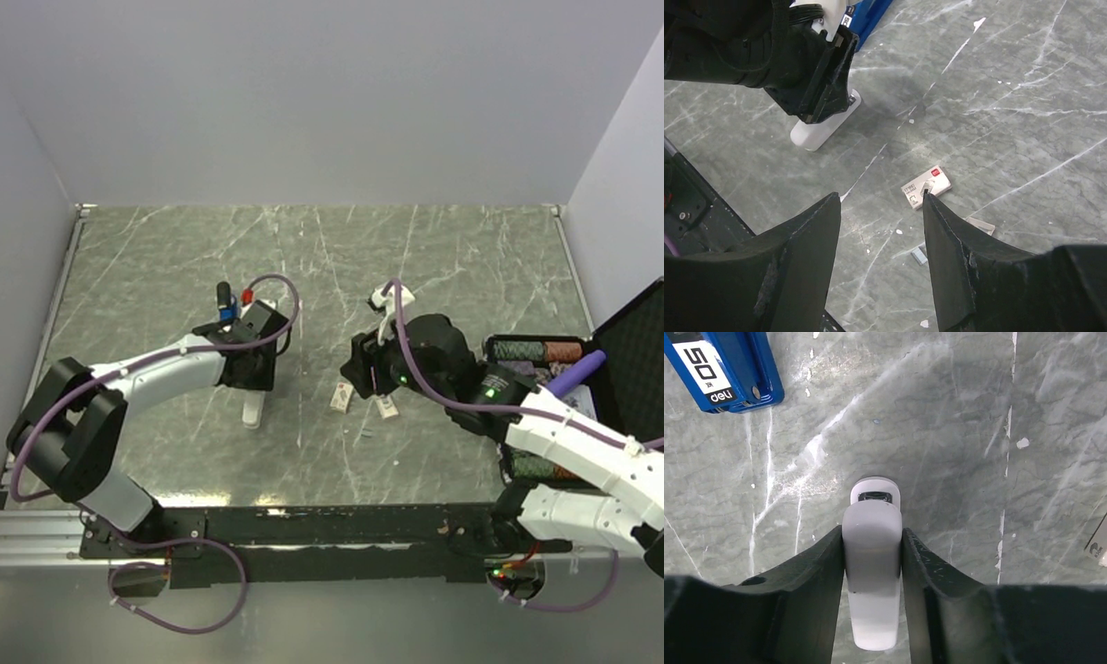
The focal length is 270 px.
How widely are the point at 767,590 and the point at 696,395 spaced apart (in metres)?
0.101

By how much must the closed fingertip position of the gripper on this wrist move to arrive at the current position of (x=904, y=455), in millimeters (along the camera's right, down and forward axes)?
(18, -44, 10)

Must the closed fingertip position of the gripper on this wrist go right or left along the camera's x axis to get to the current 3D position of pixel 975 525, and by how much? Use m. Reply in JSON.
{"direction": "right", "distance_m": 0.065}

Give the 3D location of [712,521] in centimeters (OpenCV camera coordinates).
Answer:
(-11.4, 1.5, 17.8)

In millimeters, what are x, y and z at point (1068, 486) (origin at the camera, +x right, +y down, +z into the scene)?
(113, -8, 165)

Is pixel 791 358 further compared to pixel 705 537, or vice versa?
pixel 705 537

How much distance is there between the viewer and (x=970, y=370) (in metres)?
0.142

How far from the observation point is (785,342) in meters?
0.139

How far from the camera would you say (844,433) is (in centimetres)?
15.6

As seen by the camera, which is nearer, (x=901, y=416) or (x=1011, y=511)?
(x=901, y=416)

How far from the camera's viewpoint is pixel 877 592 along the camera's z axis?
0.140 m

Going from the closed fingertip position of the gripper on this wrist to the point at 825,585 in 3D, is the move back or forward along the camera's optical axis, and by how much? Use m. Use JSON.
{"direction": "back", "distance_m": 0.053}

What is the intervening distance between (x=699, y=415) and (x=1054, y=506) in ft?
0.725

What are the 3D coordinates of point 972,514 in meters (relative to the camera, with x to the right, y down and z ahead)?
(0.056, 0.010, 0.173)

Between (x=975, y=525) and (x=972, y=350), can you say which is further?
(x=975, y=525)

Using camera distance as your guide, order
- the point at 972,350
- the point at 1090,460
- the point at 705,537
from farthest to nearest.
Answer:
the point at 705,537
the point at 1090,460
the point at 972,350

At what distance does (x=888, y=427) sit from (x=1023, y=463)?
8.3 centimetres

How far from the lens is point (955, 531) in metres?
0.178

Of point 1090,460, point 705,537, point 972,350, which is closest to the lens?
point 972,350

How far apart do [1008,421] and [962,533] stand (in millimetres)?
74

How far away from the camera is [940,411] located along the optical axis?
150 mm

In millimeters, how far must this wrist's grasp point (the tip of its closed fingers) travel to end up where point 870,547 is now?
24

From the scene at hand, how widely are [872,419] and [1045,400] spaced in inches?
3.77

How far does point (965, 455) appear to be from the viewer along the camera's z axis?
159mm

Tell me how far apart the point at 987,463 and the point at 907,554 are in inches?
3.39

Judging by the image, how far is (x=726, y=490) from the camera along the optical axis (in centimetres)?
17.0

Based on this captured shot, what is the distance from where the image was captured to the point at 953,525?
176mm
